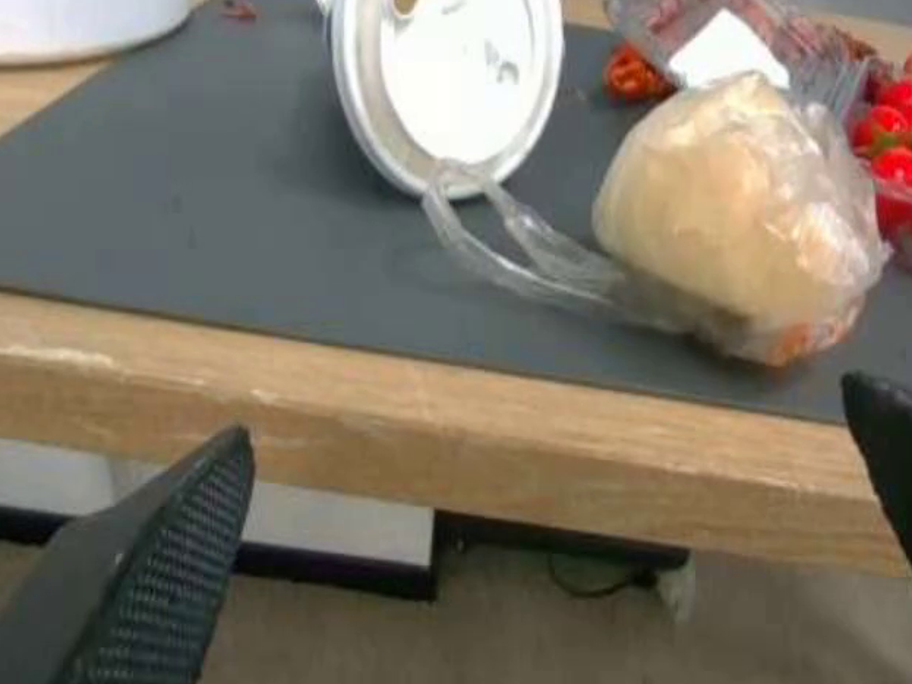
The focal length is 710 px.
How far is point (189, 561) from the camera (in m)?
0.094
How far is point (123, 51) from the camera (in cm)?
36.7
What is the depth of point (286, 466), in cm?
19.4
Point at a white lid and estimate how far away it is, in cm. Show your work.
Location: (448, 12)
Edges: (333, 42), (561, 17)
Size in the image = sqrt((561 - 333)**2 + (42 - 17)**2) = 229 px
Real size ~ 8.8 cm
Depth = focal length * real size / size in the image = 710 * 8.8 / 229 = 27.3 cm
